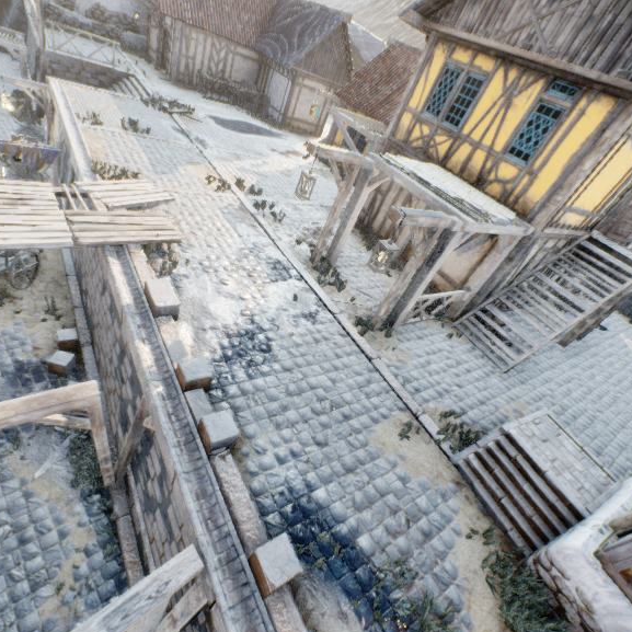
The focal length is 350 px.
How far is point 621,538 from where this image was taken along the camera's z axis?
4.70 metres

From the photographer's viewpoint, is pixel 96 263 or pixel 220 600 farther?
pixel 96 263

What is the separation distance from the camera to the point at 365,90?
54.0ft

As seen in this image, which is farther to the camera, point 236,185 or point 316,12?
point 316,12

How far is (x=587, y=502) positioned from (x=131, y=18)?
103 ft

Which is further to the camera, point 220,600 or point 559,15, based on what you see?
point 559,15

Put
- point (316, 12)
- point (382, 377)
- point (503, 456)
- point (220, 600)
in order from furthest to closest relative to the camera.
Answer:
point (316, 12)
point (382, 377)
point (503, 456)
point (220, 600)

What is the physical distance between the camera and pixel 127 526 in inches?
242

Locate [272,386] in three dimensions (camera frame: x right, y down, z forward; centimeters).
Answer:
(-76, 120, 598)

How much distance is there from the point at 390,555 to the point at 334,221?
7.13 metres

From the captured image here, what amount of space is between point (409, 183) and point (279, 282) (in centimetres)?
363

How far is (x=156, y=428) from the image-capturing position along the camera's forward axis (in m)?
4.95

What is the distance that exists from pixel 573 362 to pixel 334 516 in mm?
9982

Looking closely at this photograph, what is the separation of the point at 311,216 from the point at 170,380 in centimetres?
858

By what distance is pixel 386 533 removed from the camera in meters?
4.81

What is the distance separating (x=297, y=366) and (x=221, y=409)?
1.73 meters

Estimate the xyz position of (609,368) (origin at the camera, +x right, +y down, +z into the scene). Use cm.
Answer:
(941, 169, 1167)

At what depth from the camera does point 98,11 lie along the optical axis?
20789 millimetres

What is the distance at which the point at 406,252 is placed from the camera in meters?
11.7

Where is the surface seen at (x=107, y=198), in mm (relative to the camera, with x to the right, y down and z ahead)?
(-4871, -2739, 7982)

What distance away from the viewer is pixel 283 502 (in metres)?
4.60

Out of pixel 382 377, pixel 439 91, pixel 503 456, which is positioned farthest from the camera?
pixel 439 91

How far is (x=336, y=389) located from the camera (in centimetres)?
649
